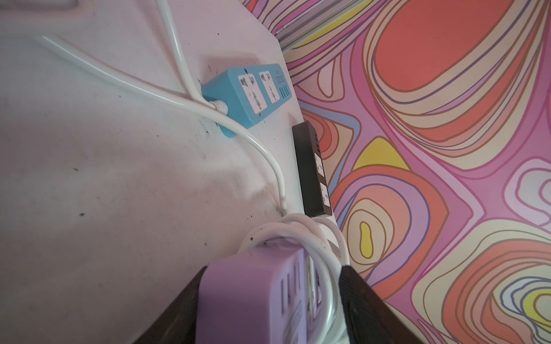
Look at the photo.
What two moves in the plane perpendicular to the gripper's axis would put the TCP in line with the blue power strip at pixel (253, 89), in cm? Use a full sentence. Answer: The sideways and vertical offset from the gripper's axis to the blue power strip at pixel (253, 89) is 2.3 centimetres left and 6.8 centimetres up.
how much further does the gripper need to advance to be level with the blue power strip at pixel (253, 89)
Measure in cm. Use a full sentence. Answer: To be level with the blue power strip at pixel (253, 89), the gripper must still advance 14.3 centimetres.
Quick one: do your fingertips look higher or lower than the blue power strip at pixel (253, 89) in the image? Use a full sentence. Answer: In the image, the fingertips appear lower than the blue power strip at pixel (253, 89).
